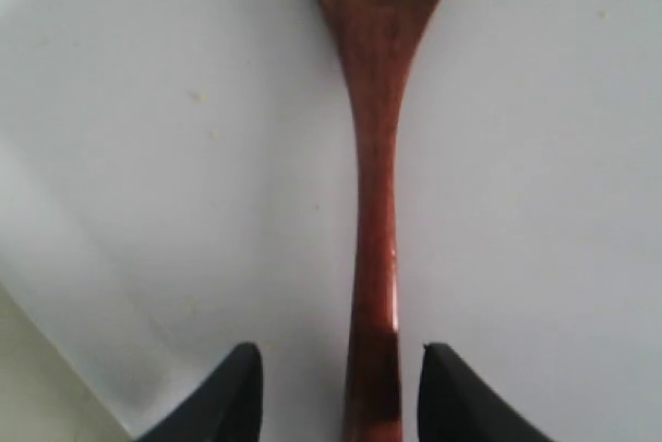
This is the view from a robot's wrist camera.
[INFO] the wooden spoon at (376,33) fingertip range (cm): 7.8
